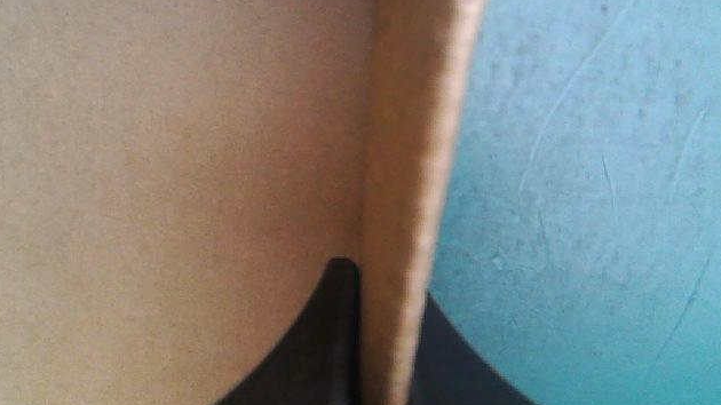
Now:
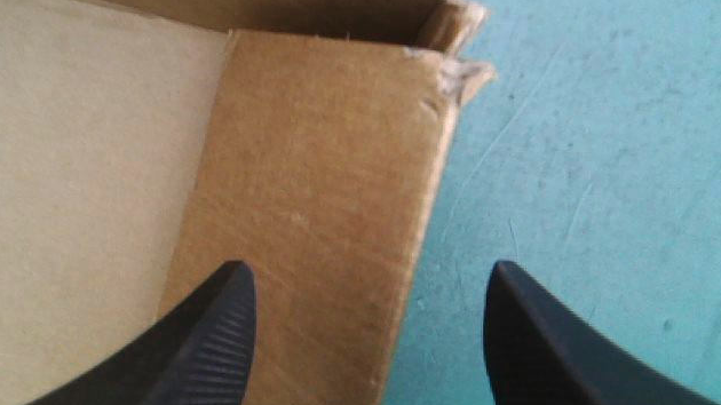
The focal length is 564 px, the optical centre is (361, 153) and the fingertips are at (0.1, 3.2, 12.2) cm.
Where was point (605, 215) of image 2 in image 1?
out of view
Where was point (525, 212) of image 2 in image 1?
[623, 148]
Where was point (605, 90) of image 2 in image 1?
out of view
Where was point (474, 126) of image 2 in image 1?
[558, 46]
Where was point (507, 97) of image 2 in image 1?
[599, 9]
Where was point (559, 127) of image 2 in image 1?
[663, 42]
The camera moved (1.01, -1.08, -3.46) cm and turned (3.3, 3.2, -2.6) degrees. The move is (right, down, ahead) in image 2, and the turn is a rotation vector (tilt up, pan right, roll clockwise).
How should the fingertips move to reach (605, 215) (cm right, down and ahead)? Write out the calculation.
In image 1: out of view, so can't triangulate
Depth: about 23.2 cm
Right of the camera = (x - centre x) * depth / focal length = (605 - 361) * 23.2 / 564 = 10.0 cm
Down from the camera = (y - centre y) * depth / focal length = (215 - 153) * 23.2 / 564 = 2.6 cm
Offset = (right, down, depth) - fingertips = (10.0, 2.6, 23.2) - (0.1, 3.2, 12.2) = (9.9, -0.6, 11.0) cm
Is that point where the fingertips would close? no
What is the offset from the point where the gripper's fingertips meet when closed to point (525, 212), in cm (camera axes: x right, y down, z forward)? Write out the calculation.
In image 1: (623, 148)
Lens distortion: small
With the camera's turn undone = (623, 148) rotated by (-3.3, -3.2, 2.6) degrees = (585, 191)
Shift in x = 585 - 525 = 60 px
Pixels from centre = 585 - 361 = 224 px
Depth = (focal length * move right - pixels from centre * move ahead) / shift = (564 * 1.01 - 224 * (-3.46)) / 60 = (569.64 - (-775.04)) / 60 = 1344.68 / 60 = 22.4 cm
Right of the camera = (x - centre x) * depth / focal length = (525 - 361) * 22.4 / 564 = 6.5 cm
Down from the camera = (y - centre y) * depth / focal length = (212 - 153) * 22.4 / 564 = 2.3 cm
Offset = (right, down, depth) - fingertips = (6.5, 2.3, 22.4) - (0.1, 3.2, 12.2) = (6.4, -0.9, 10.2) cm
Is that point where the fingertips would close? no
